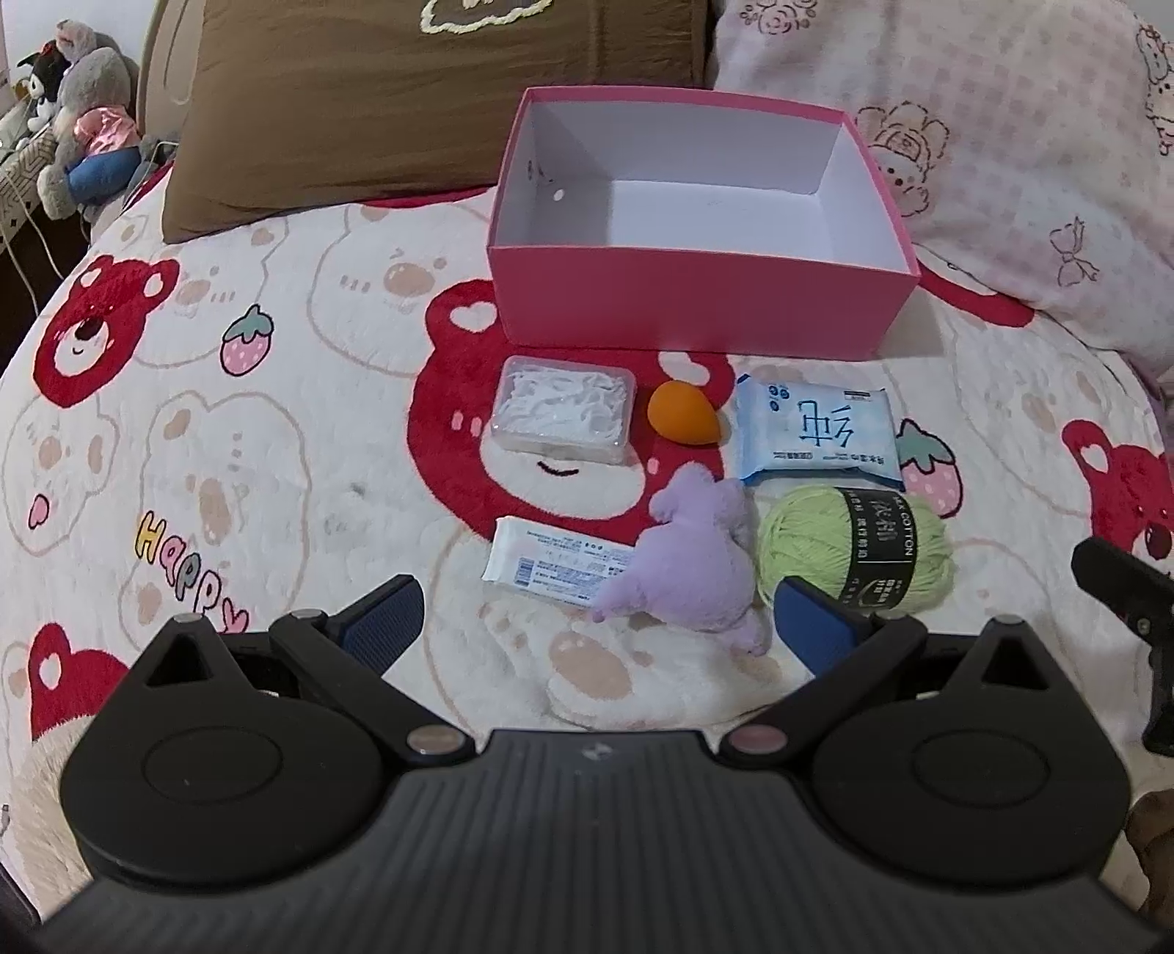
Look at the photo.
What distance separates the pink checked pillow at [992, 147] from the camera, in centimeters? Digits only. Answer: 35.6
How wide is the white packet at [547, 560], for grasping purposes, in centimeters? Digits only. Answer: 4.3
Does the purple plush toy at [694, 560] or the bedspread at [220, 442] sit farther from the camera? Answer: bedspread
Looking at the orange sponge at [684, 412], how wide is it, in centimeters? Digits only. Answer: 5.4
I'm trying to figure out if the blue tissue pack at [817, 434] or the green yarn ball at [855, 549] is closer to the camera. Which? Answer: green yarn ball
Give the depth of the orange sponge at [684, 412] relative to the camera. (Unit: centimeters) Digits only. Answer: 36.3
